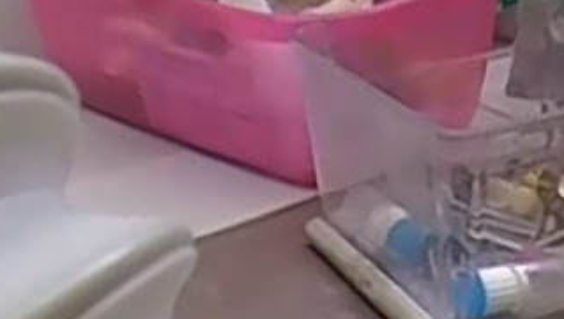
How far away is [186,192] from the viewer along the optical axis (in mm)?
424

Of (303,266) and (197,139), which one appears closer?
(303,266)

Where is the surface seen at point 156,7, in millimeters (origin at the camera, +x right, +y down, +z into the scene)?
(-43, -52, 405)

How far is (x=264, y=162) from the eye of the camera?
402 millimetres

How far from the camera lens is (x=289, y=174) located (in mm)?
393

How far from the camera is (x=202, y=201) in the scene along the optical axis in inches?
16.61

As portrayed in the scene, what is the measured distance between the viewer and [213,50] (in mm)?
394

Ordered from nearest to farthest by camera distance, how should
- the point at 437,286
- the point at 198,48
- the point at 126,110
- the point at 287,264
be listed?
the point at 437,286, the point at 287,264, the point at 198,48, the point at 126,110

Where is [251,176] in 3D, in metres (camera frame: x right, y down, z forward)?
(-0.010, 0.006, 0.412)

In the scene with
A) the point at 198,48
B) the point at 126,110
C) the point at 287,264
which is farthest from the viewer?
the point at 126,110

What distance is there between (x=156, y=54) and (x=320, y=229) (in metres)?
0.103

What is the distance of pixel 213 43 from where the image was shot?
15.43 inches

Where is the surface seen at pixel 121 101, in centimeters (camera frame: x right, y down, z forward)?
(-6.1, -2.2, 45.0)

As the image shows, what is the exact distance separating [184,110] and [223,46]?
40 mm

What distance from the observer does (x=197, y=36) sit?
39.6 cm

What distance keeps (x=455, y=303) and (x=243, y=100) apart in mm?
123

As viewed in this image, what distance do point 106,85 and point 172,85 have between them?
0.044 meters

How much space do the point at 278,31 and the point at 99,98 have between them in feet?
0.396

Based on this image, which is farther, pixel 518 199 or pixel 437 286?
pixel 518 199

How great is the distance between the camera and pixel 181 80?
1.359 feet

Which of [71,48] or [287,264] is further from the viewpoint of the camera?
[71,48]

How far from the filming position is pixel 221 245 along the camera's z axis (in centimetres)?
36.1
